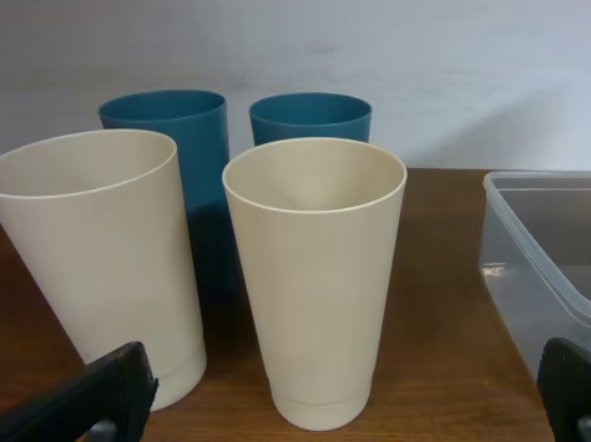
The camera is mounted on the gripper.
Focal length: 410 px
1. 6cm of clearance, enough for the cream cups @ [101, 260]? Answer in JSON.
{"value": false}
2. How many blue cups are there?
Two blue cups
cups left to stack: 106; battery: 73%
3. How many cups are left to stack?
106 cups
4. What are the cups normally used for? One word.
Drinking
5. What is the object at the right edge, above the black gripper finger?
It is a clear plastic container.
